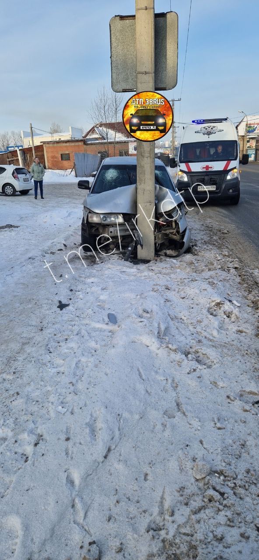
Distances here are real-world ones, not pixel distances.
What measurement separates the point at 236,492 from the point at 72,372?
1.48 m

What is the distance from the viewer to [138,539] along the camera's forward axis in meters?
1.56

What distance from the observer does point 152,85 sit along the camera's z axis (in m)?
4.64

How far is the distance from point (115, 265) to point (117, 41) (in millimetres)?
3336

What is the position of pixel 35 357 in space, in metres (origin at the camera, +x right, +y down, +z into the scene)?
(-0.87, 0.72, 2.92)

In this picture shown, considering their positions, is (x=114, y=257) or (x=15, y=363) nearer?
(x=15, y=363)

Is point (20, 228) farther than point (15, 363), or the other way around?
point (20, 228)

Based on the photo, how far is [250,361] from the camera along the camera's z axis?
110 inches

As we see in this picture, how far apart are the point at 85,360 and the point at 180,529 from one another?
1502 millimetres

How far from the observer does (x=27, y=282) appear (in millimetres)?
4738

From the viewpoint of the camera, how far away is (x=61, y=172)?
37250 millimetres

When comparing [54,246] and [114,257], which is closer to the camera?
[114,257]

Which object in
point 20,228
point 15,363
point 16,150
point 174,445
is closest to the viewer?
point 174,445

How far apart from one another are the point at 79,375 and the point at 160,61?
4.67m

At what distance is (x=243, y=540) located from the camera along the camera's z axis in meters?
1.54

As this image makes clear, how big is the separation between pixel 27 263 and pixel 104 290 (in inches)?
79.9

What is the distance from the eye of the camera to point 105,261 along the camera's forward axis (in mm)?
5340

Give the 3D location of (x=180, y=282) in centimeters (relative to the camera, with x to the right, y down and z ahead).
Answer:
(72, 3, 445)

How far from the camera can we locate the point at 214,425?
2.14 m

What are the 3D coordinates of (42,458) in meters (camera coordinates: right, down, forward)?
(-0.54, 1.11, 1.96)

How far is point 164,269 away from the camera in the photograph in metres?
4.92

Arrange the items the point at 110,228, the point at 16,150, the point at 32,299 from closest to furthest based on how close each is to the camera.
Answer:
the point at 32,299, the point at 110,228, the point at 16,150

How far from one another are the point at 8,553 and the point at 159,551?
730mm
